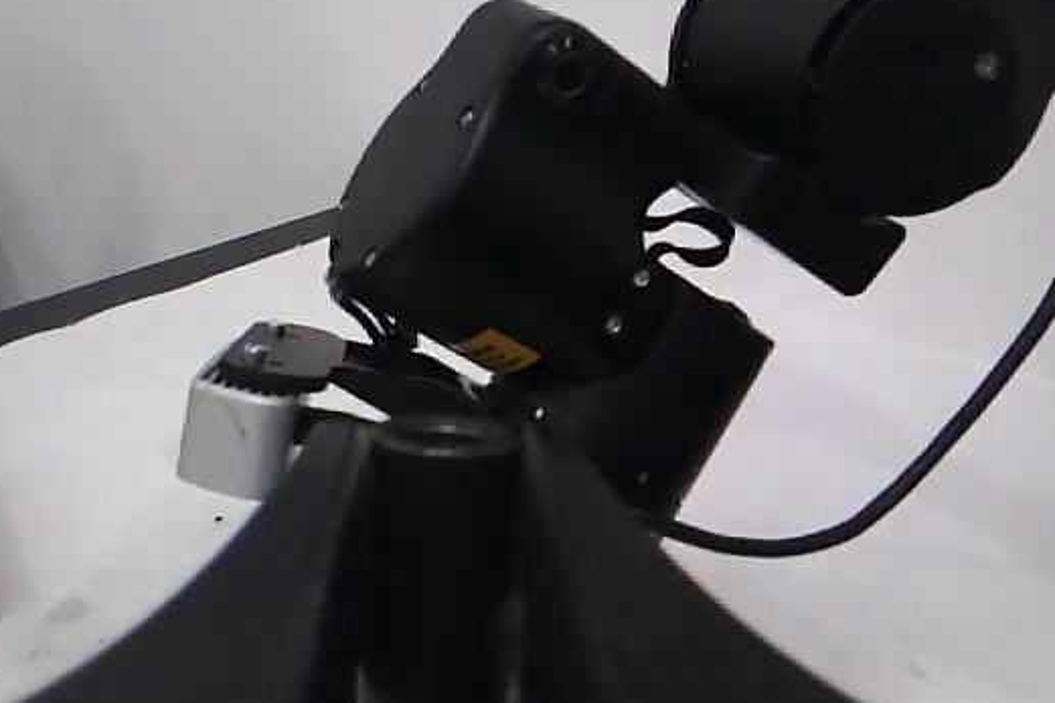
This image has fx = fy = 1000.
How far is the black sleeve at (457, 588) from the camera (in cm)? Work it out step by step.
Physical size ≈ 1.5 cm
Endpoints: (370, 584), (513, 591)
Apparent size = sqrt((513 - 370)^2 + (591 - 584)^2) = 143 px
Depth = focal length * physical size / apparent size = 1000 * 1.5 / 143 = 10.5 cm
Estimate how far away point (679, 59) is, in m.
0.264
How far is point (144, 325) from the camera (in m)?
0.671
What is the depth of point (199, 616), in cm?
7.6
